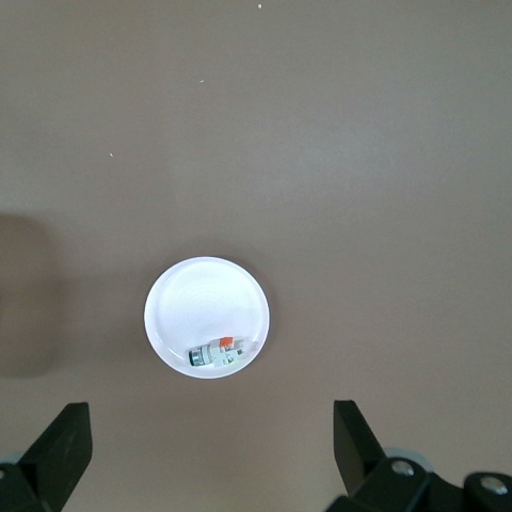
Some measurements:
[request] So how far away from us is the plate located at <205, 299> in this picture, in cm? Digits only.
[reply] 61.4
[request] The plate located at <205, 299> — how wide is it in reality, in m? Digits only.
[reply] 0.184
